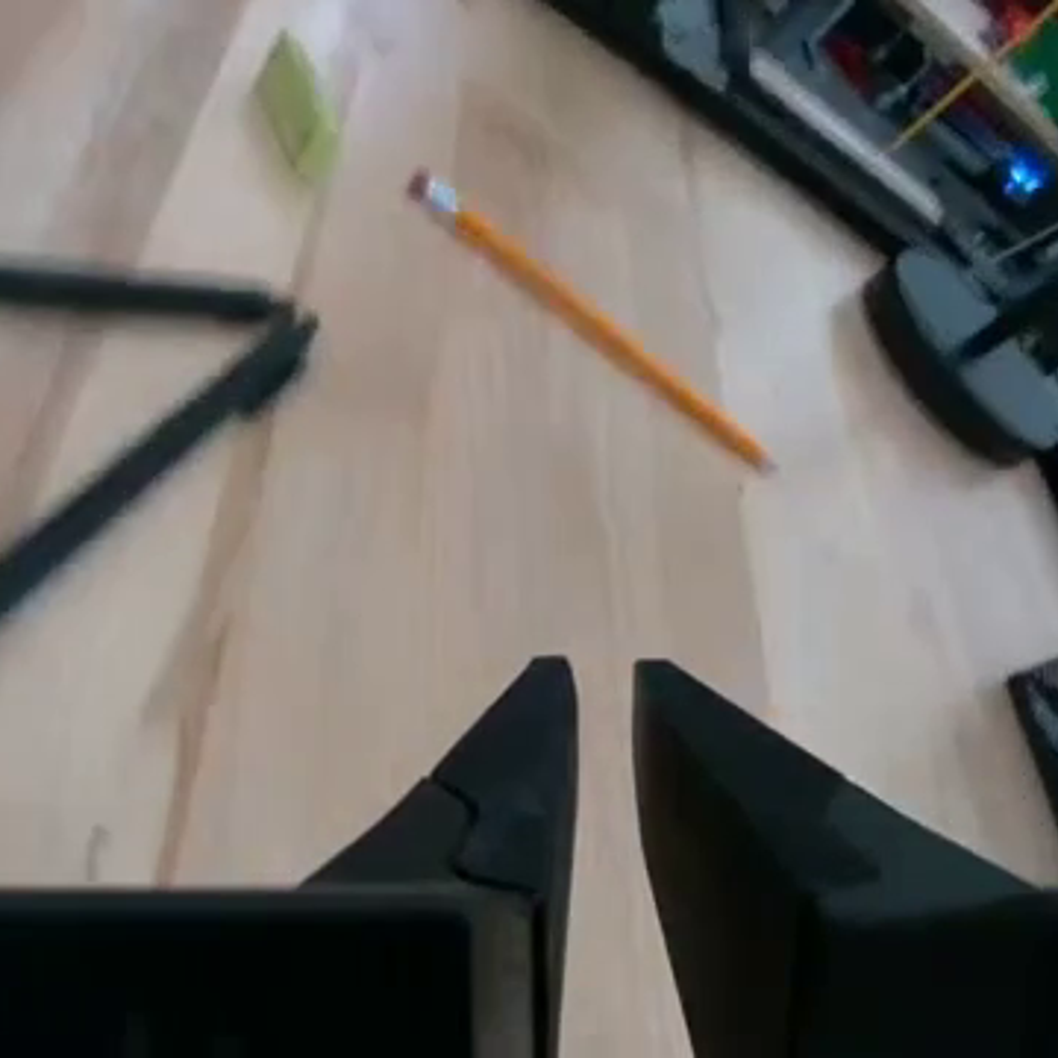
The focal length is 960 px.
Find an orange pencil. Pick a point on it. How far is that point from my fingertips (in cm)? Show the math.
Where the fingertips would meet: pixel (599, 696), depth ≈ 10.9 cm
Orange pencil: pixel (433, 192), depth ≈ 35.4 cm
Ahead = object depth − fingertip depth = 35.4 − 10.9 = 24.5 cm
Right of the fingertips ≈ -3.8 cm
Down from the fingertips ≈ -14.6 cm
Straight-line distance = √(ahead² + right² + down²) = √(24.5² + (-3.8)² + (-14.6)²) = 28.8 cm
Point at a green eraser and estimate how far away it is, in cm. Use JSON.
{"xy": [289, 89], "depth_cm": 31.9}
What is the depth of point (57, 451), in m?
0.215
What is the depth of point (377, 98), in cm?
37.2
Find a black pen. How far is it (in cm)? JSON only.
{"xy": [263, 368], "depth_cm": 25.4}
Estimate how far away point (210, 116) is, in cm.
30.7
